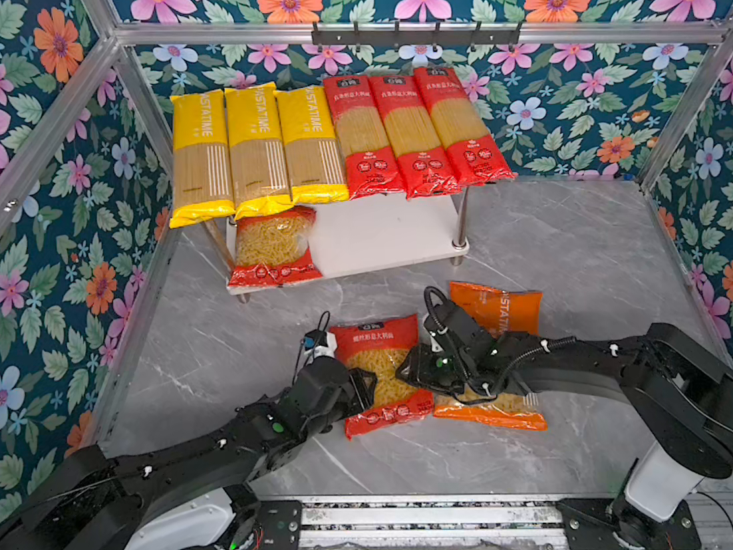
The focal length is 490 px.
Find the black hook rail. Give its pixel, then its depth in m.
(355, 38), 0.936 m
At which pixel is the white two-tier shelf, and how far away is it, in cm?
(352, 237), 102.4 cm
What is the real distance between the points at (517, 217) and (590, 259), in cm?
18.5
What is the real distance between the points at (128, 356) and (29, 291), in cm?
26.9
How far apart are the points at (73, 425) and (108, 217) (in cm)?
39.1
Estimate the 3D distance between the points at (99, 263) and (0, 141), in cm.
31.7
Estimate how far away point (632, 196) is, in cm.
120.7
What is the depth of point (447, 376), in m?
0.77
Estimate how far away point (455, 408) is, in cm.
85.3
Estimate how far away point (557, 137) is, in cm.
117.9
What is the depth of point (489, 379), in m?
0.66
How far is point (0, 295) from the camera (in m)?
0.72
